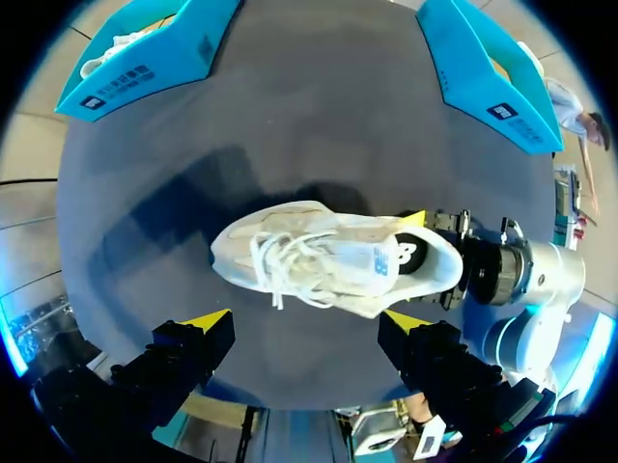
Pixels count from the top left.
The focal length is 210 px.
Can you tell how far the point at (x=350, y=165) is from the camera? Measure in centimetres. Approximately 26.1 cm
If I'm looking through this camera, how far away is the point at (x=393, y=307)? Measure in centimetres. Approximately 29.5 cm
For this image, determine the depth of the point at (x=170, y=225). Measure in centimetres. Approximately 26.3 cm
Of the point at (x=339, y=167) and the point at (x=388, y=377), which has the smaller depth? The point at (x=339, y=167)
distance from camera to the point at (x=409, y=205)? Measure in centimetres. Approximately 27.3 cm
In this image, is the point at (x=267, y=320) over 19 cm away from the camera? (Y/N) Y
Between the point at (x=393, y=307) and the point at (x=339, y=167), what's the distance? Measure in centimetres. Approximately 23.1 cm
